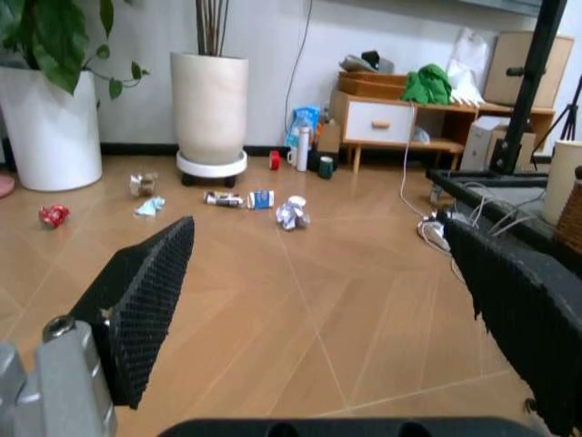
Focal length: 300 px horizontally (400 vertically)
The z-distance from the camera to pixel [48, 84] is 48 inches.
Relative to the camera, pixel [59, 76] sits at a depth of 46 inches.
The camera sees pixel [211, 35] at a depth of 60 inches.
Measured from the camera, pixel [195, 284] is 37 inches away.
